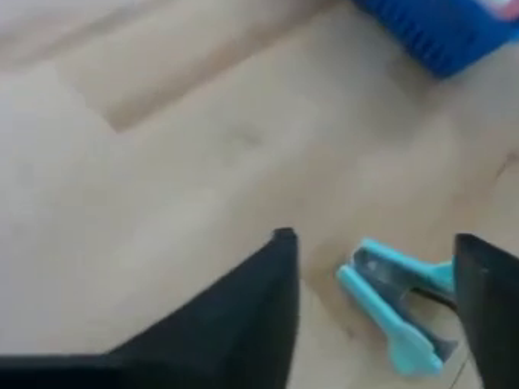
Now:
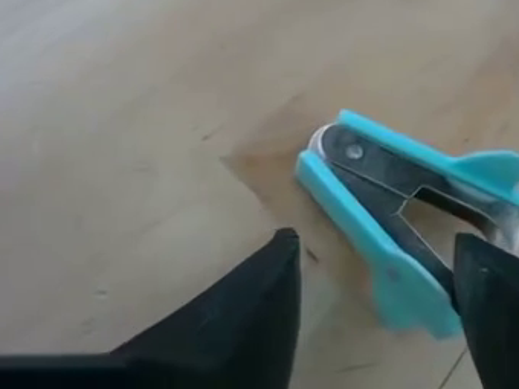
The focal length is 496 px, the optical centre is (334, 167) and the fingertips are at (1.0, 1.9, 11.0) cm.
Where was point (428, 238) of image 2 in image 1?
[421, 316]
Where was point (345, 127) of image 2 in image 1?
[366, 249]
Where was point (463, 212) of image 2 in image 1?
[441, 299]
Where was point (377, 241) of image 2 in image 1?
[391, 318]
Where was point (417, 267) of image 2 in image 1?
[415, 330]
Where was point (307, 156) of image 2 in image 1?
[346, 268]
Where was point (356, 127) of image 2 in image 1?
[372, 249]
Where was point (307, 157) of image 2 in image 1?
[346, 269]
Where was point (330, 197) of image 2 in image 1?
[362, 294]
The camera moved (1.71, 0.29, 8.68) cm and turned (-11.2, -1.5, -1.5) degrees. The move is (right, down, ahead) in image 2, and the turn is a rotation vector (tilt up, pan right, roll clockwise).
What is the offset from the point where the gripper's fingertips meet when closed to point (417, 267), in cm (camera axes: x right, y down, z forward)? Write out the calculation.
Match in image 1: (415, 330)
Lens distortion: small
Corrected for the turn = (415, 330) rotated by (11.2, 1.5, 1.5) degrees = (422, 230)
Shift in y = 230 - 267 = -37 px
Pixels from centre = 230 - 167 = 63 px
Depth = (focal length * move down - pixels from centre * move ahead) / shift = (496 * 0.29 - 63 * 8.68) / (-37) = (143.84 - 546.84) / (-37) = -403 / (-37) = 10.9 cm
Right of the camera = (x - centre x) * depth / focal length = (417 - 334) * 10.9 / 496 = 1.8 cm
Down from the camera = (y - centre y) * depth / focal length = (267 - 167) * 10.9 / 496 = 2.2 cm
Offset = (right, down, depth) - fingertips = (1.8, 2.2, 10.9) - (1.0, 1.9, 11.0) = (0.8, 0.3, -0.1) cm
Would the fingertips close on that exact spot? yes
